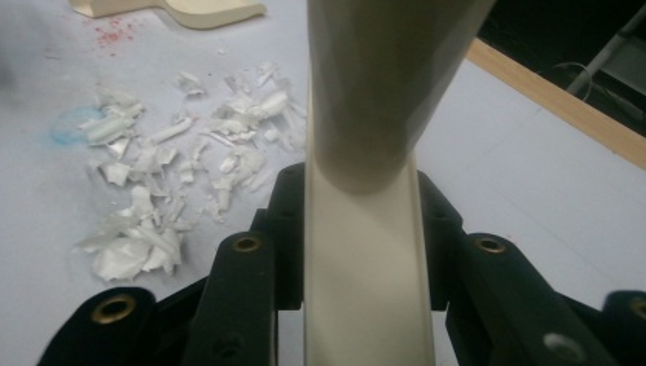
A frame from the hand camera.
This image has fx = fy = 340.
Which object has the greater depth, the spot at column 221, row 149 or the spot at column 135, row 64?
spot at column 135, row 64
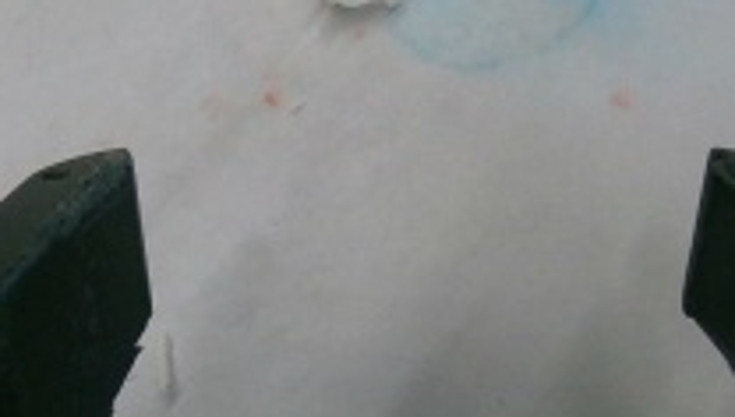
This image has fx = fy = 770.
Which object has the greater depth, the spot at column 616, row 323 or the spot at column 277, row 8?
spot at column 277, row 8
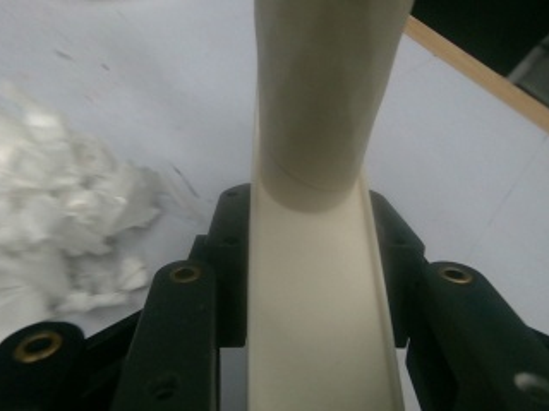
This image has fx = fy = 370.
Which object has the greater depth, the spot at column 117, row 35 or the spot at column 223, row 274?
spot at column 117, row 35
